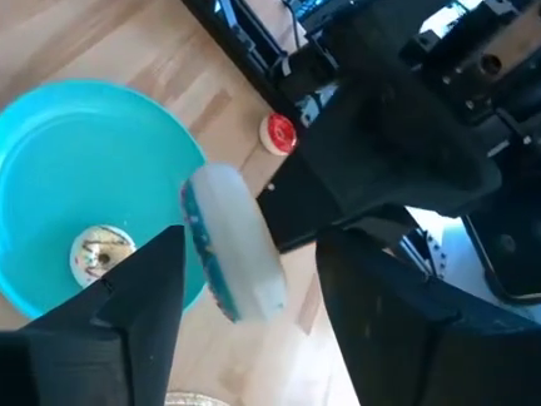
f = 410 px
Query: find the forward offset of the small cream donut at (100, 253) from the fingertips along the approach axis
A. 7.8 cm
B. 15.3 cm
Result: B.
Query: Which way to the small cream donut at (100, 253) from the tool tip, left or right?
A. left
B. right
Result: A.
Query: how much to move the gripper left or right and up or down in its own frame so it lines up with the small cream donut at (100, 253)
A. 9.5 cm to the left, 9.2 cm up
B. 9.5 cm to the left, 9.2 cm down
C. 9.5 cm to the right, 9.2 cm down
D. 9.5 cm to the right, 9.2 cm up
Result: B.
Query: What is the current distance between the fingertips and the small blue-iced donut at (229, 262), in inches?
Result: 0.4 in
